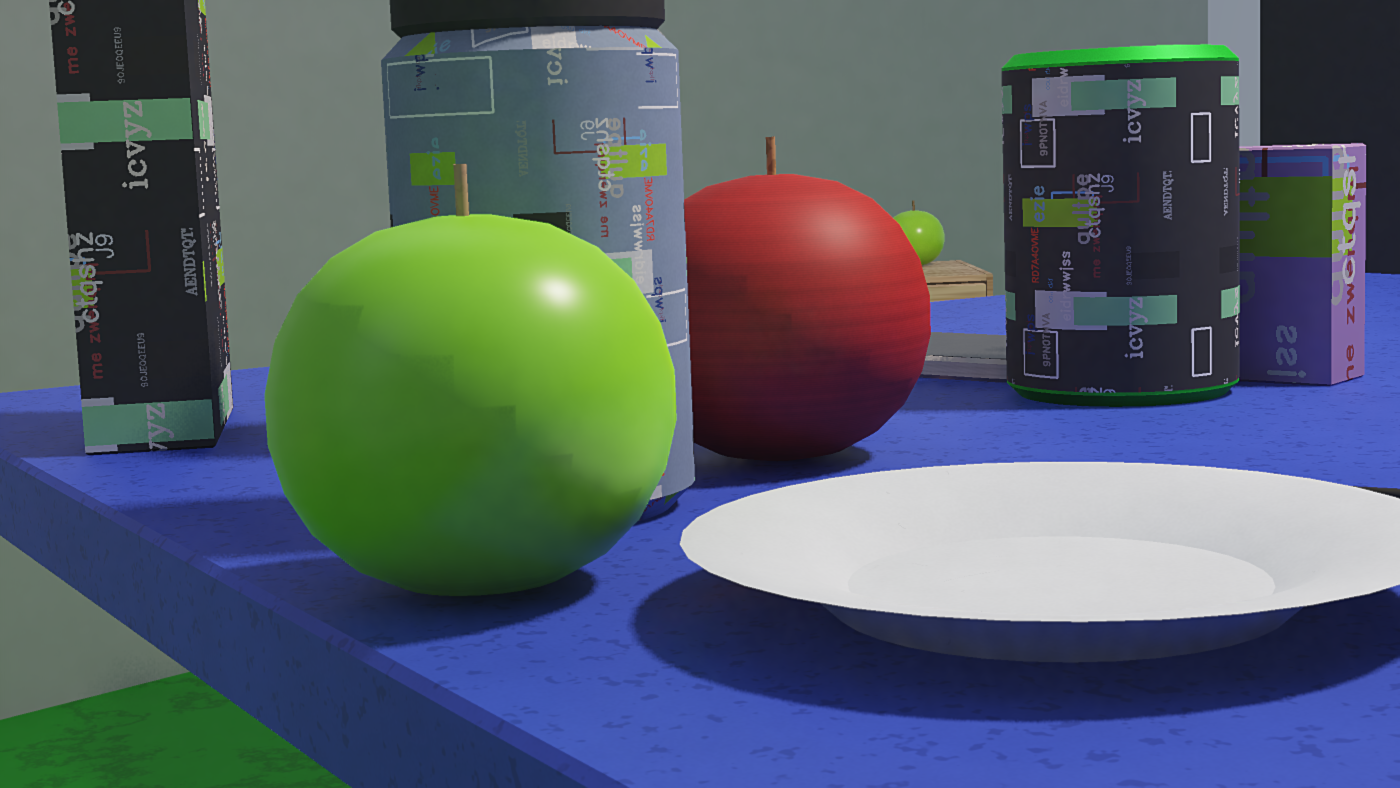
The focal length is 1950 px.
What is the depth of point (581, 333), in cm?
35.8
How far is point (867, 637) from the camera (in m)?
0.343
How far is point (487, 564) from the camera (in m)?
0.363
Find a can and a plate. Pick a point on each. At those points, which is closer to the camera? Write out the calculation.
Can: at (1121, 224), depth ≈ 59.3 cm
Plate: at (1058, 555), depth ≈ 38.4 cm
Compare the depths: 38.4 < 59.3
Closer to the camera: plate
